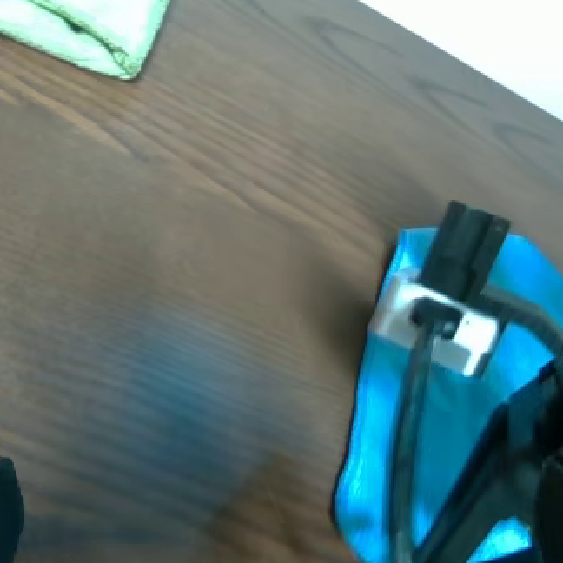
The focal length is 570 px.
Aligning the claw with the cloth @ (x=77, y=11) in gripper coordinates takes 10.3 centimetres left and 7.0 centimetres up.
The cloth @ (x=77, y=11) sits 29.1 centimetres from the gripper's fingertips.
